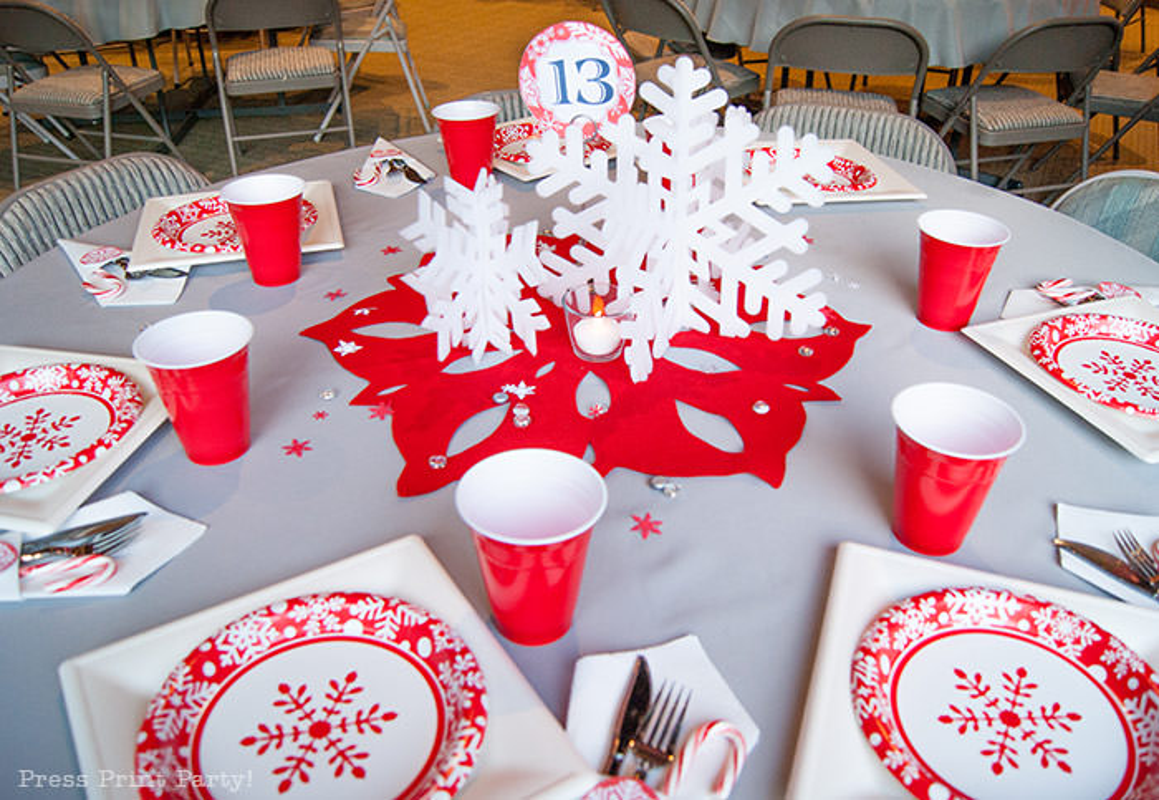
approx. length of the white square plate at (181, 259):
0.236 metres.
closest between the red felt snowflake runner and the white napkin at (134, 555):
The white napkin.
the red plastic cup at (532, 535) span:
0.129 metres.
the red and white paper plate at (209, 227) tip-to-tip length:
0.193 metres.
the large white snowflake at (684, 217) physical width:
0.284 metres.
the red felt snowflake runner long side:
0.492 metres.
